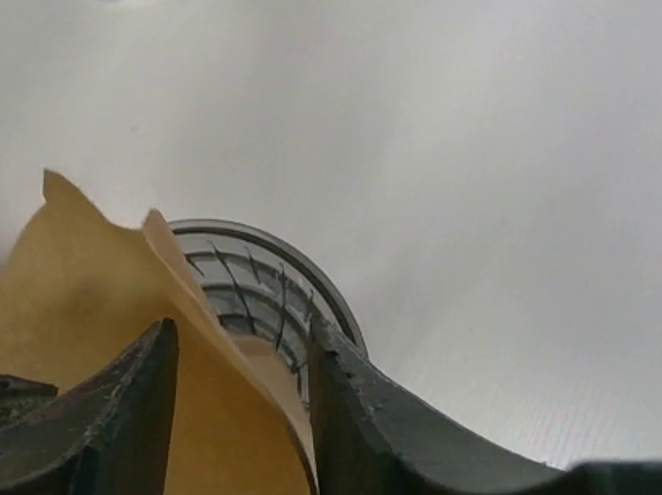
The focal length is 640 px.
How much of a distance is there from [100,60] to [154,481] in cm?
39.0

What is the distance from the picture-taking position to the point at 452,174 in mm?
394

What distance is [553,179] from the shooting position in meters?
0.387

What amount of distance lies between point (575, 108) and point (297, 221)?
178 millimetres

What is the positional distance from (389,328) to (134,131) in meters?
0.215

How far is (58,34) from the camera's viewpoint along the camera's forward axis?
439mm

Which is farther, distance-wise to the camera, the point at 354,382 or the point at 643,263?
the point at 643,263

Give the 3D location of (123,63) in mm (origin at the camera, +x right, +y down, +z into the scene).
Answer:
(-145, -129, 430)

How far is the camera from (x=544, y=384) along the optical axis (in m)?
0.372

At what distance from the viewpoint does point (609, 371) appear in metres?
0.370

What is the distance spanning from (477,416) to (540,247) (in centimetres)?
10.5

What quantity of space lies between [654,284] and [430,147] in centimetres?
14.7

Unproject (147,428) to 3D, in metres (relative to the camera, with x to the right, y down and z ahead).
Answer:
(-0.030, 0.029, 0.100)

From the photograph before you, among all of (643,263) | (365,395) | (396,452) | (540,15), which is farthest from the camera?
(540,15)

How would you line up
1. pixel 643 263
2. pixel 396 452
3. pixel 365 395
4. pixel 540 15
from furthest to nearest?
pixel 540 15 → pixel 643 263 → pixel 365 395 → pixel 396 452

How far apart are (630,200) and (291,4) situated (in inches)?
9.55

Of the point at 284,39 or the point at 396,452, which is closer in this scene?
the point at 396,452

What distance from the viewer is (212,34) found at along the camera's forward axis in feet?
1.394

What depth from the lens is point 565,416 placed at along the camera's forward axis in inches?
14.53

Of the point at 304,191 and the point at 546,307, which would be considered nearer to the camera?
the point at 546,307

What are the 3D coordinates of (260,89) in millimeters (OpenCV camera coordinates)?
(-47, -105, 415)

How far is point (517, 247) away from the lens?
0.384 metres

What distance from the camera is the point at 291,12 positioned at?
1.379 feet
